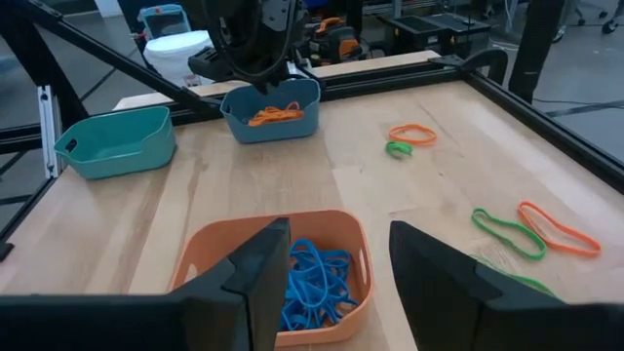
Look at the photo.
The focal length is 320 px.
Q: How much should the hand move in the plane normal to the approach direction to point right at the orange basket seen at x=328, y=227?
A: Right: 0.3 centimeters; down: 9.4 centimeters.
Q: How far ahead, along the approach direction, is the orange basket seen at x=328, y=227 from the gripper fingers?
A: About 16.6 centimeters.
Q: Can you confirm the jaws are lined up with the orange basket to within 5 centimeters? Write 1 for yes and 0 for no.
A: 0
